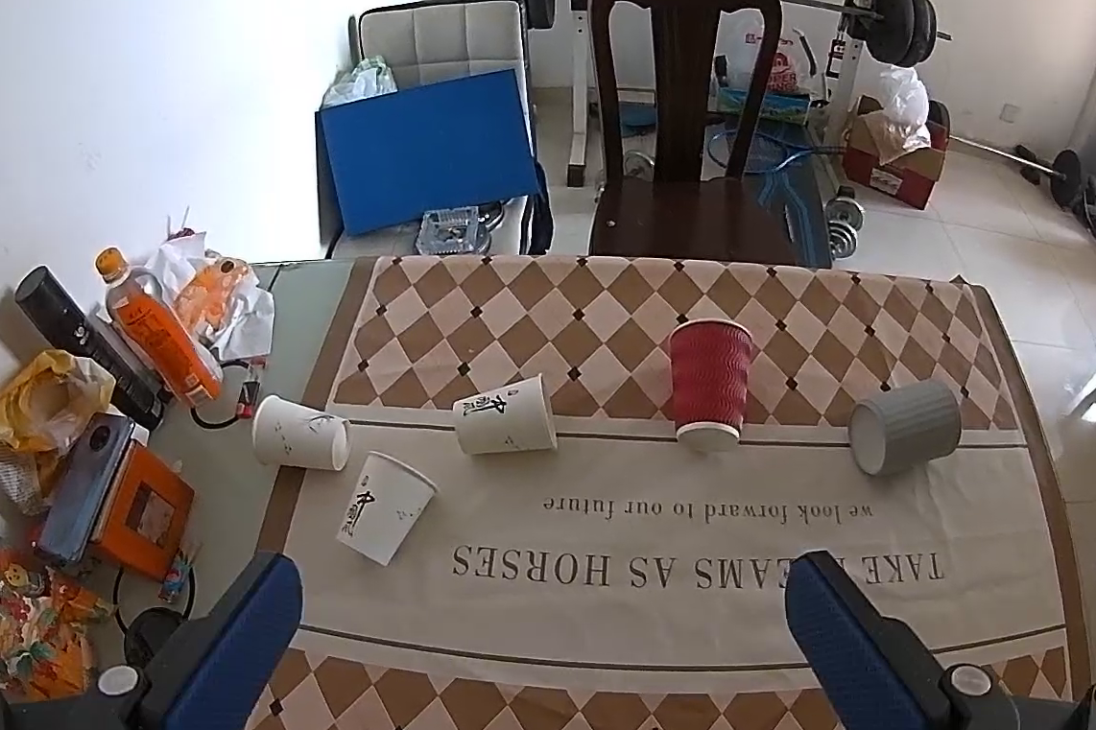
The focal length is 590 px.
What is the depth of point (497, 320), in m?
0.683
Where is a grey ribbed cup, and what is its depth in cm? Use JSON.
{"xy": [906, 427], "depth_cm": 48.2}
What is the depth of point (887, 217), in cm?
184.0
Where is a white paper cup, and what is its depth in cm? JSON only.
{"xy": [389, 501], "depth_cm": 49.9}
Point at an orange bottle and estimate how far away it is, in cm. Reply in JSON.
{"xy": [132, 297], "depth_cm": 49.4}
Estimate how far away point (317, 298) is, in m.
0.730
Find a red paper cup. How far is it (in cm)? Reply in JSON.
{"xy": [708, 353], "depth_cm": 55.0}
